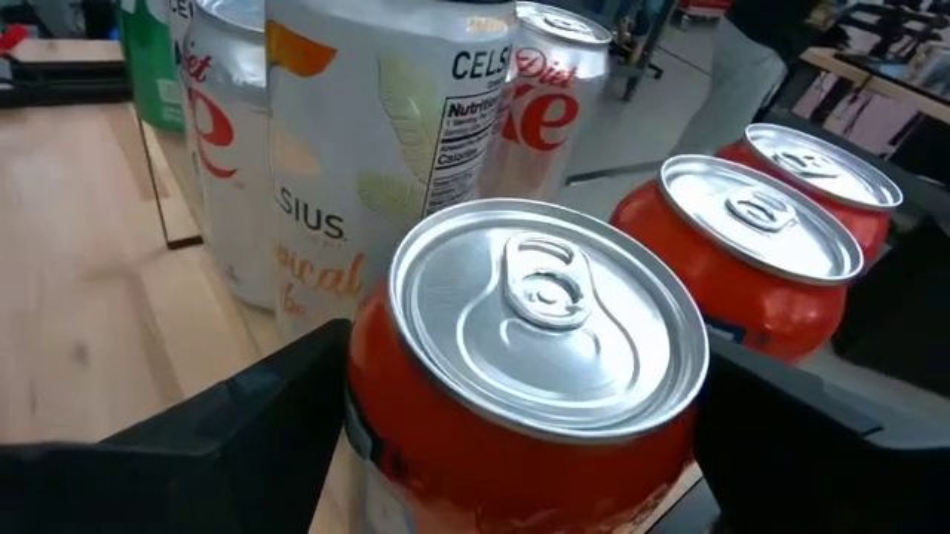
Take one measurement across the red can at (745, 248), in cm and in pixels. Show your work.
True size ~ 5.9 cm
Edges: (663, 166), (830, 333)
Size in the image = sqrt((830 - 663)**2 + (333 - 166)**2) = 236 px
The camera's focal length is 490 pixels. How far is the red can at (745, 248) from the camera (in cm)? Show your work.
Distance = focal length * true size / size in the image = 490 * 5.9 / 236 = 12.2 cm
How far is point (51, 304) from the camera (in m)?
0.357
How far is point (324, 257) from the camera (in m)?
0.124
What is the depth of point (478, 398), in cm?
6.6
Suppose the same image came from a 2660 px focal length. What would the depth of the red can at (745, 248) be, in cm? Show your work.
Distance = focal length * true size / size in the image = 2660 * 5.9 / 236 = 66.5 cm
